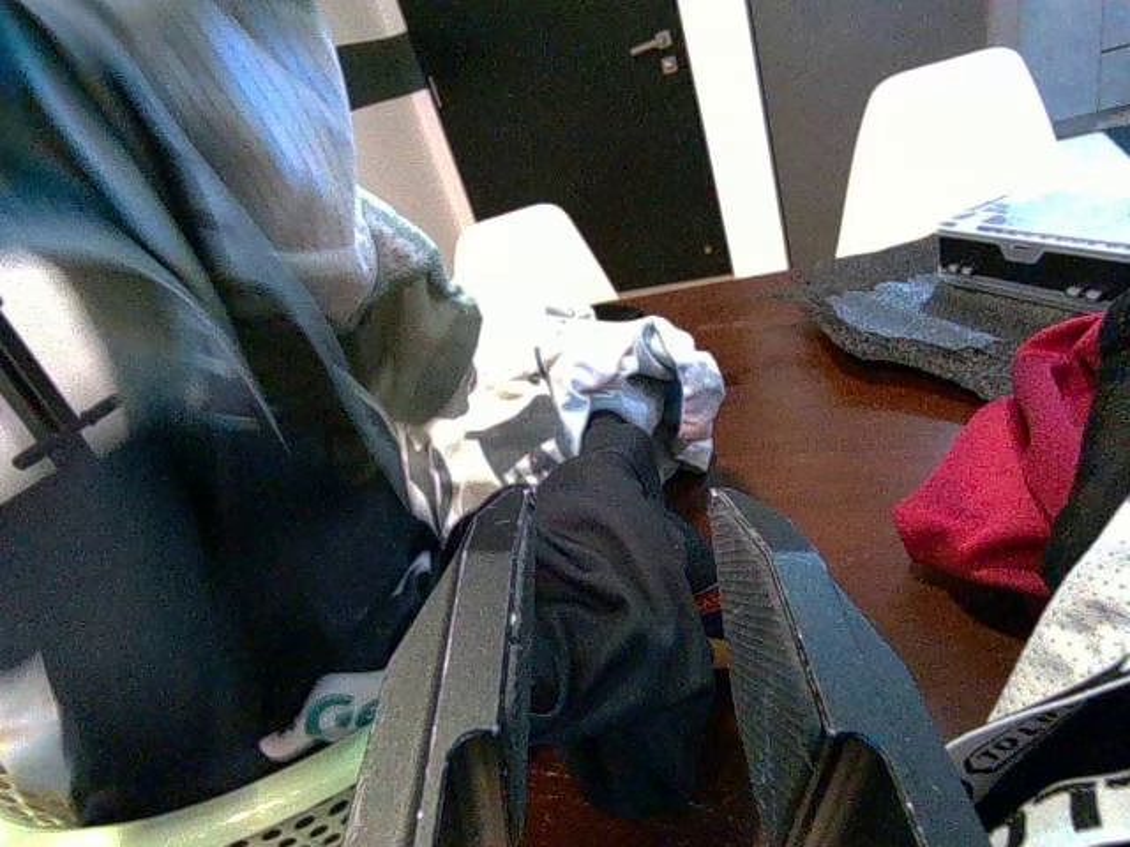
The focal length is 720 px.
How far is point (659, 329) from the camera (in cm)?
35.5
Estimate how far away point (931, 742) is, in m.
0.067
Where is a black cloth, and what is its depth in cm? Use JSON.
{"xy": [610, 616], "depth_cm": 20.5}
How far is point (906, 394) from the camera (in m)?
0.410
